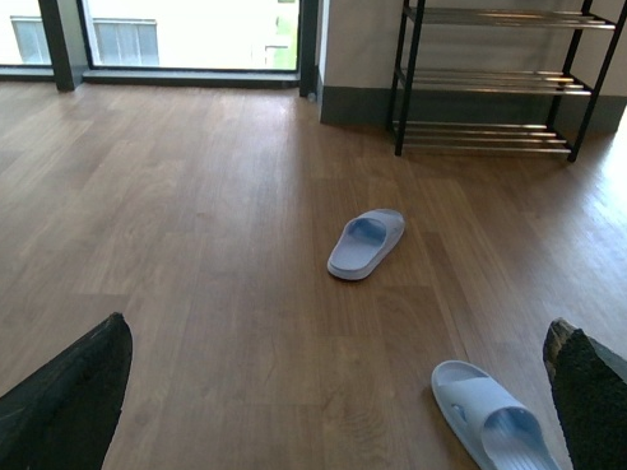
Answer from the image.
### Point (x=572, y=144) farther than point (x=512, y=469) by?
About 865 mm

### What is the distance between the camera and point (x=60, y=9)?
About 1667 mm

### how far away is point (x=609, y=408) from the camera in this shot
About 85 mm

### Give me the range from the camera to point (x=80, y=299).
About 839 mm

### How far off is point (x=435, y=282) from whoever took this picture?
About 922 mm

